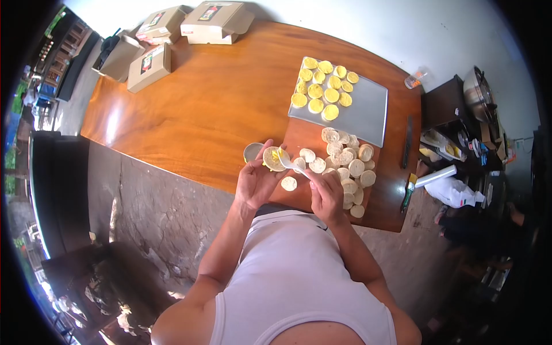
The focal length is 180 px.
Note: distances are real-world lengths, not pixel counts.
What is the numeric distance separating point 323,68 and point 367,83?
0.768 feet

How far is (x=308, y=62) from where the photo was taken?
68.8cm

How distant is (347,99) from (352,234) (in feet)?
1.890

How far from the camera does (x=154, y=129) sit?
2.283ft

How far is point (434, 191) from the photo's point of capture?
4.172 feet

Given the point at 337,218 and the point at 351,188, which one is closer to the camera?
the point at 337,218

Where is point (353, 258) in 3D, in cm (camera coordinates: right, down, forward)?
(19.4, 21.8, 37.0)

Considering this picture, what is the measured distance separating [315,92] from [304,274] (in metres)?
0.685

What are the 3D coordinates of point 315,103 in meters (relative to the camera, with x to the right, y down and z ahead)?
(0.167, -0.287, 0.694)

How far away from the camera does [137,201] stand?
4.879 ft

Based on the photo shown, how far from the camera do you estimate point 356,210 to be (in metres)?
0.672

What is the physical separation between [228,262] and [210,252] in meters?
0.051

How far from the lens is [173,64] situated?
703 mm

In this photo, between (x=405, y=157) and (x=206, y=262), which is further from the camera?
(x=405, y=157)

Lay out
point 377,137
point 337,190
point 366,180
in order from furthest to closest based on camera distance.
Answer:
point 377,137, point 366,180, point 337,190

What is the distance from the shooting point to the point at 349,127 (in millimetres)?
702

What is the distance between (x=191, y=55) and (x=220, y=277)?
97.3 cm

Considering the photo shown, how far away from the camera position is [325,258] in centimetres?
32.3

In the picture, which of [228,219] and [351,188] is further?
[351,188]

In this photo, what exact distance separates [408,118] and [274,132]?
0.710 m

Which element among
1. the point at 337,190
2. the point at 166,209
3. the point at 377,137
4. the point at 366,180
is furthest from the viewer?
the point at 166,209

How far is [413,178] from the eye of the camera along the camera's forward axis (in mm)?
703

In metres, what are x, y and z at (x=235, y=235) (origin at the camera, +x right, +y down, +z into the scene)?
(-0.090, 0.147, 0.377)
